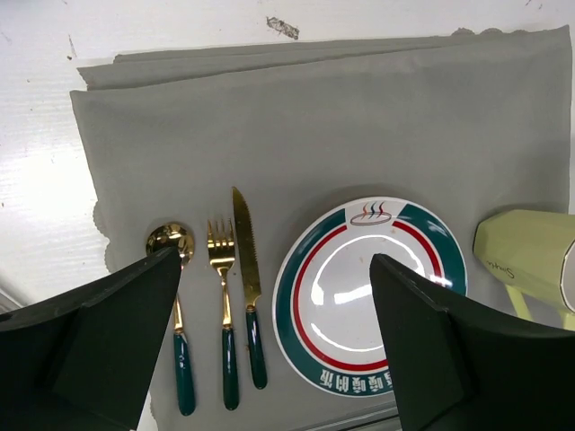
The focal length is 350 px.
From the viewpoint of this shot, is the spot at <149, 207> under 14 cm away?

No.

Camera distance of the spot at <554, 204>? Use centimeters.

38.1

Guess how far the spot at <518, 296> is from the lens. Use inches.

13.5

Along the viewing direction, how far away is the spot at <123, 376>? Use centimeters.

10.2

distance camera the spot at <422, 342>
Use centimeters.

9.2

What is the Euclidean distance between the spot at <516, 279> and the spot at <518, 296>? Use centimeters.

3.6

